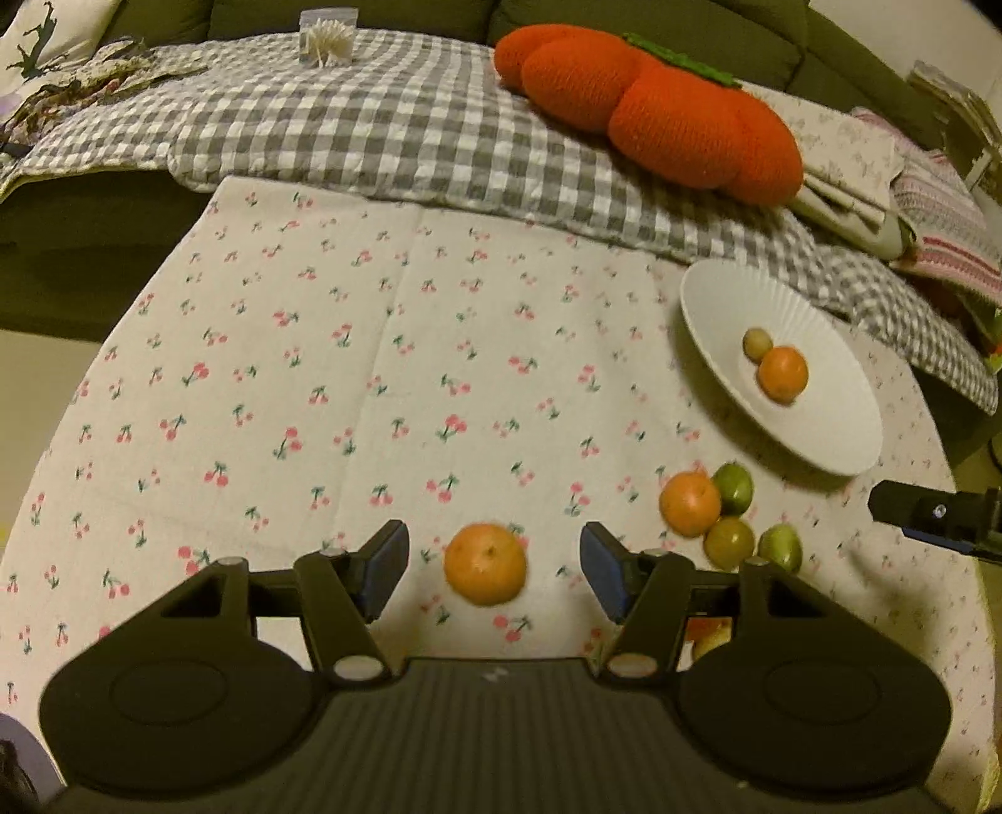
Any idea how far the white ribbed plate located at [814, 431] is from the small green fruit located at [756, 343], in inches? 3 in
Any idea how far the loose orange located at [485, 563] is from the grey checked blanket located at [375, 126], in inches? 14 in
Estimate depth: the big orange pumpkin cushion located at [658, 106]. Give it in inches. 12 in
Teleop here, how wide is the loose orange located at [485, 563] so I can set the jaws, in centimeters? 4 cm
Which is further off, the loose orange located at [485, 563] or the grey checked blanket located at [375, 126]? the grey checked blanket
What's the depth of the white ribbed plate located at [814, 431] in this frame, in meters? 0.30 m
